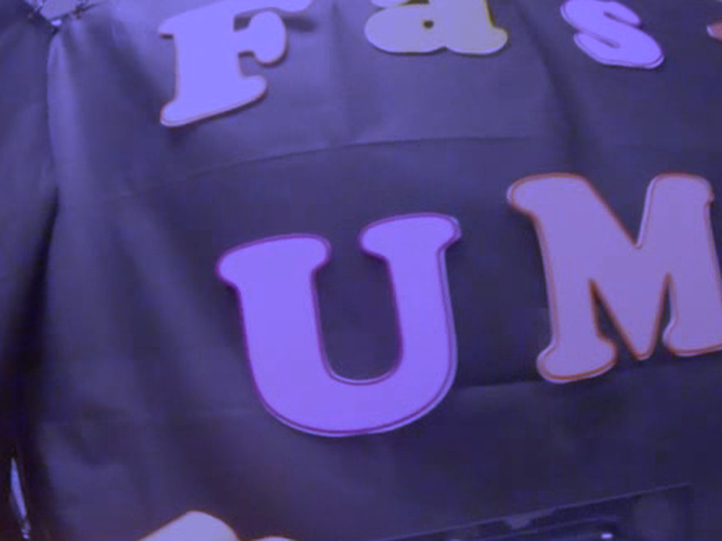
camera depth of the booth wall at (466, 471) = 61.9 cm
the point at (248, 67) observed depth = 80.2 cm
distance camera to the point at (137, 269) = 72.2 cm
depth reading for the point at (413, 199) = 71.3 cm
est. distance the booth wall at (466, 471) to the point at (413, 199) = 41.5 cm
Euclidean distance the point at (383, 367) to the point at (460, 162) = 34.0 cm
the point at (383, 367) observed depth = 65.8 cm
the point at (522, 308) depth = 66.9 cm
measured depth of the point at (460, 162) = 72.7 cm
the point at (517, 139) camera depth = 73.6 cm
